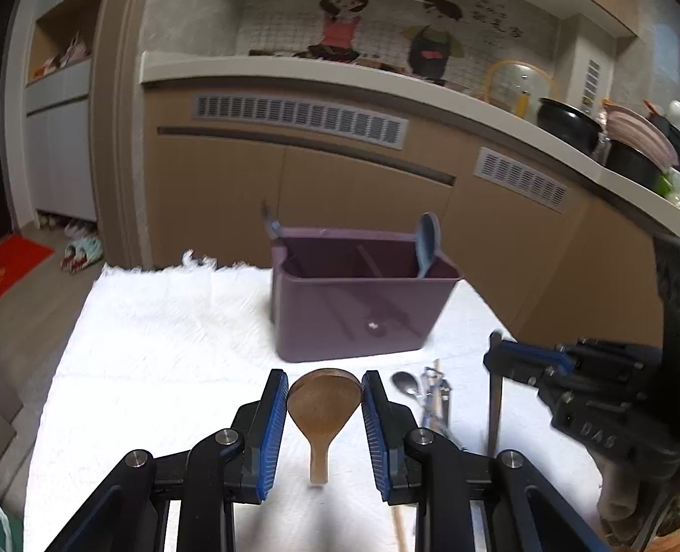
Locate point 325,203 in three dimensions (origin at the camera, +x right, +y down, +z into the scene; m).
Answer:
(-0.039, -0.198, 0.815)

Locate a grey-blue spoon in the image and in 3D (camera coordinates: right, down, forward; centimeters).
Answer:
(428, 243), at (10.2, -3.8, 34.0)

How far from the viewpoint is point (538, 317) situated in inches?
32.63

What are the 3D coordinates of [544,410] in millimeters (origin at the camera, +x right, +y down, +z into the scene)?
(262, 163, 296)

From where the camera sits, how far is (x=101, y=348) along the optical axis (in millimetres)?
245

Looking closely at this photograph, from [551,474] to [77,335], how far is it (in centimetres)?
55.0

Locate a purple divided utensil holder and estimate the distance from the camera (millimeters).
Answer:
[357, 304], 273 millimeters

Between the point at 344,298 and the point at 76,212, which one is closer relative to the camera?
the point at 344,298

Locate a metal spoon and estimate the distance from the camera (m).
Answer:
(404, 384), 0.301 m

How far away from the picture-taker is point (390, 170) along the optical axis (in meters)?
0.737

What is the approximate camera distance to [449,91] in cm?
58.3

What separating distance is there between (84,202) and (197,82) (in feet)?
3.385

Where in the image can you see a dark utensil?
(271, 226)

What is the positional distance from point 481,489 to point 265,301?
0.331 m

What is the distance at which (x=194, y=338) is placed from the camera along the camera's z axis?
292mm

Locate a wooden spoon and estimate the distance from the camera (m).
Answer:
(323, 409), 0.117 m

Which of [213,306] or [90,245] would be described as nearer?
[213,306]

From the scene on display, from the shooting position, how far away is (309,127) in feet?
2.340

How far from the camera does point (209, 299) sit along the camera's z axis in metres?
0.347

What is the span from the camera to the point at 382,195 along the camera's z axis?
2.546 feet

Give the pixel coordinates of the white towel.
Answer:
(169,339)

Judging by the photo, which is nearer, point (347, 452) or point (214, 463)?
point (214, 463)

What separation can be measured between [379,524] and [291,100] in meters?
0.827
